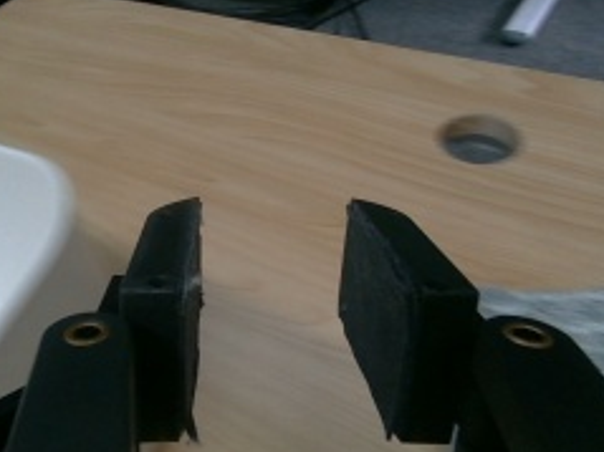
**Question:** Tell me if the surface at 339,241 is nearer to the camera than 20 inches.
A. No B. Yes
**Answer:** B

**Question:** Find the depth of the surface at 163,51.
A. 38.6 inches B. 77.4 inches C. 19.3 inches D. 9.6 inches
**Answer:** C

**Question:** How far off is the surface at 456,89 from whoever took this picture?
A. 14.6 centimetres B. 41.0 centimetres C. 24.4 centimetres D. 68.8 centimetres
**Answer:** B

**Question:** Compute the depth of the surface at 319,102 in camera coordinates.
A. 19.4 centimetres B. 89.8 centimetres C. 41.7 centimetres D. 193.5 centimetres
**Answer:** C

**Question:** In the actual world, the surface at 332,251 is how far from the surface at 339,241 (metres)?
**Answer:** 0.008 metres

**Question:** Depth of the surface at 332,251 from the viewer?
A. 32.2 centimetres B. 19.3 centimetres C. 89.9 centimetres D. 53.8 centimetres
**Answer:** A

